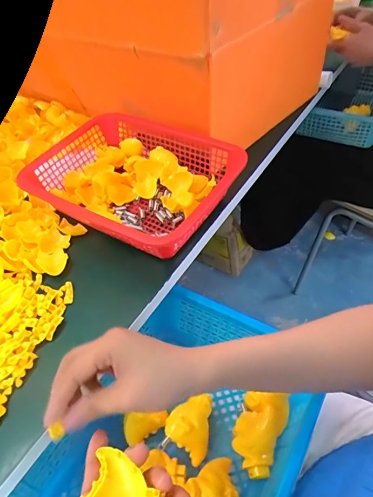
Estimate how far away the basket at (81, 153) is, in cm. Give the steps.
Edge pixels: (18, 184), (246, 153)
Physical size: about 34.4 cm
Size in pixels = sqrt((246 - 18)^2 + (184 - 153)^2) = 230 px
Focal length: about 370 px
Depth = focal length * physical size / size in pixels = 370 * 34.4 / 230 = 55.3 cm
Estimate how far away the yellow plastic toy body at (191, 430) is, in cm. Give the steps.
Edge pixels: (201, 394), (194, 467)
Physical size: about 8.4 cm
Size in pixels = sqrt((201 - 194)^2 + (467 - 394)^2) = 73 px
Depth = focal length * physical size / size in pixels = 370 * 8.4 / 73 = 42.6 cm
